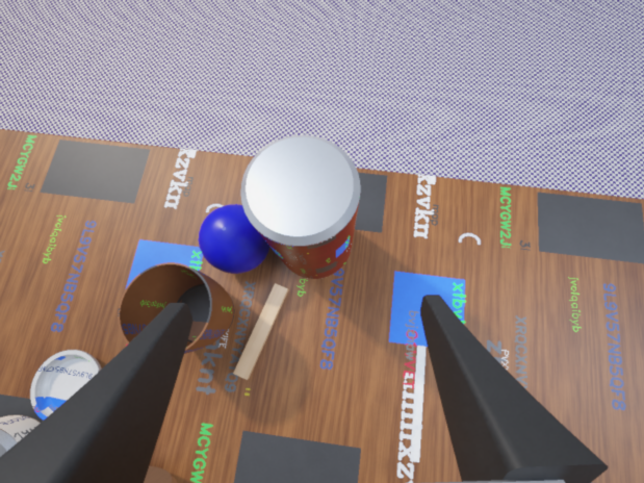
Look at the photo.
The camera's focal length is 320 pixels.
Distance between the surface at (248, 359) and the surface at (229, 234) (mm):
105
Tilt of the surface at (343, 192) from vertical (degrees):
90
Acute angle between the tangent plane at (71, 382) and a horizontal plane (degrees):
0
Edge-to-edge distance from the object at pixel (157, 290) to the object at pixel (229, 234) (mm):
8
